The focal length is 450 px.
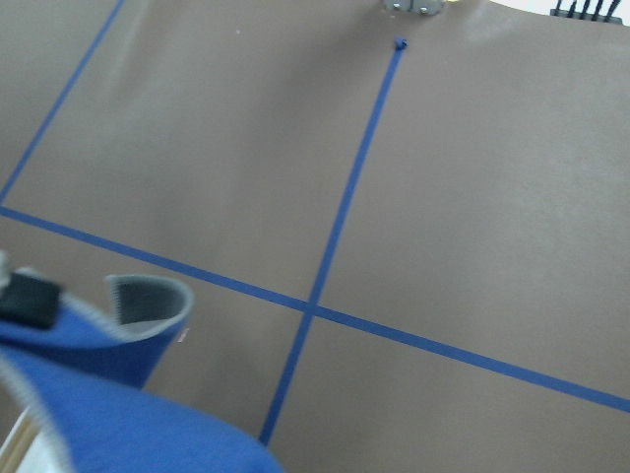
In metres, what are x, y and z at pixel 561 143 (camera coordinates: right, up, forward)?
(0.249, 0.093, 0.462)

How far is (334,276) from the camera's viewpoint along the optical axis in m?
0.446

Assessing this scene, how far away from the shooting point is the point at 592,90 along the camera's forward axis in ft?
1.570

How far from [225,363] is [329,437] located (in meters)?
0.116

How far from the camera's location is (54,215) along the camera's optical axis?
0.517 metres

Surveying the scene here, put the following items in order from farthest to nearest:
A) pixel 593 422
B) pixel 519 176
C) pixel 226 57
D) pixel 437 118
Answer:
pixel 226 57
pixel 437 118
pixel 519 176
pixel 593 422

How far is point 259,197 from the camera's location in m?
0.489

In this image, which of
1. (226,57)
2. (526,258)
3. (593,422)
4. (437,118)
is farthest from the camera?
(226,57)

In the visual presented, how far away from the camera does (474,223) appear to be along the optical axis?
445 mm

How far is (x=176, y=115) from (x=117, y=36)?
6.61 inches

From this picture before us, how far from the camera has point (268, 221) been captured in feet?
1.565

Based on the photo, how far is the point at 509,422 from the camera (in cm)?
37.9

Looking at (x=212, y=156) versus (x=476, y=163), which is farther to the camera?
(x=212, y=156)

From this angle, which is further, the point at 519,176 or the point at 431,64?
the point at 431,64

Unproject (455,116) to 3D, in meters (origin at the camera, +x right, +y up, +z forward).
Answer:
(0.150, 0.127, 0.490)

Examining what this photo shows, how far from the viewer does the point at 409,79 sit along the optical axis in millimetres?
516

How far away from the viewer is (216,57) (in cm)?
56.8

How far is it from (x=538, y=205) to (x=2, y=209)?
58.8 centimetres

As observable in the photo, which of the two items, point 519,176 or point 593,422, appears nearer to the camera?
point 593,422

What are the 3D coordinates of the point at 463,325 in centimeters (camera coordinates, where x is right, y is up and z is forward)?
(13.3, -8.2, 41.1)

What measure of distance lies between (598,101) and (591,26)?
0.101 metres

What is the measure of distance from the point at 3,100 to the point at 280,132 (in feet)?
1.253

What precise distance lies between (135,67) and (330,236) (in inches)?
13.73
